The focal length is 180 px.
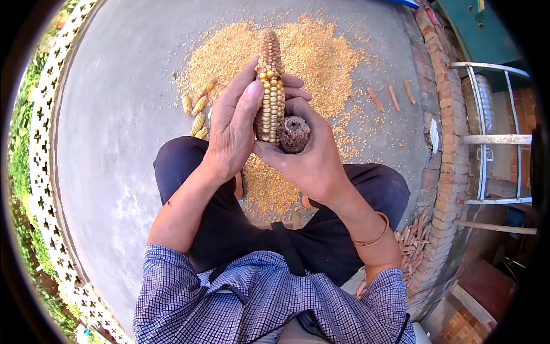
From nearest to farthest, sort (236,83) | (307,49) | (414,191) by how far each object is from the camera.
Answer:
(236,83) < (307,49) < (414,191)

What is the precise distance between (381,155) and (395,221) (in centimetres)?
54.6

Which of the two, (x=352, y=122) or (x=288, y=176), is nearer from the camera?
(x=288, y=176)

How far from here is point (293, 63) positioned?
25.57 inches

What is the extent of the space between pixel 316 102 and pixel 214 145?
0.639 metres

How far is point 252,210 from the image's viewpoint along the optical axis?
780 millimetres

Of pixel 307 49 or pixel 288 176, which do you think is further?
pixel 307 49

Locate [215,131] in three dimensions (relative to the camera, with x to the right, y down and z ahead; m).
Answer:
(-0.057, -0.036, 0.160)

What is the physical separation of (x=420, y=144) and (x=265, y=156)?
96.6cm

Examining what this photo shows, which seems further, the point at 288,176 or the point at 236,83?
the point at 288,176

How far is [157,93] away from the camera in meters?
0.724

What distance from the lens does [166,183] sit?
0.854 ft

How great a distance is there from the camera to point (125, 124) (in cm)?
73.3

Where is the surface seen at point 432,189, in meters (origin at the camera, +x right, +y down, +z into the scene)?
(0.939, 0.118, 0.741)

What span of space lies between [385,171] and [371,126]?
51.8 cm

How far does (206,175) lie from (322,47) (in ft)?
2.592

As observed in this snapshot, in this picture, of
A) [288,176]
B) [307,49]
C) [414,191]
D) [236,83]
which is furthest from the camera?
[414,191]

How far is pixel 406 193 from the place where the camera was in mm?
279

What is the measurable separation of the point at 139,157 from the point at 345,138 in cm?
105.6

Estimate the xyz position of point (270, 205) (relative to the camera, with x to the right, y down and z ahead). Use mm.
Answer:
(-24, 159, 778)

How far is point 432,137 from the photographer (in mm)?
692

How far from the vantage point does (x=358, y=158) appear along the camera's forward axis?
29.18 inches

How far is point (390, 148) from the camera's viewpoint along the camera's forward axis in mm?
730
